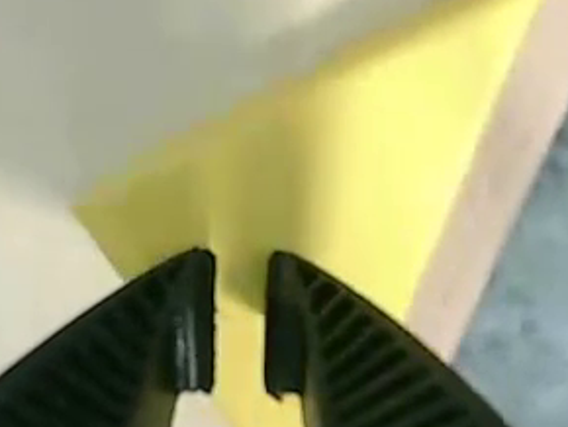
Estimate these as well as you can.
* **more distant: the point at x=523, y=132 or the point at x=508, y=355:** the point at x=508, y=355
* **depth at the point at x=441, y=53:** 4.3 inches
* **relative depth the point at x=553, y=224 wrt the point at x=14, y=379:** 1.4 inches
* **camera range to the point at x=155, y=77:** 4.7 inches
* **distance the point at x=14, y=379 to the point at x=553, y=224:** 3.1 inches
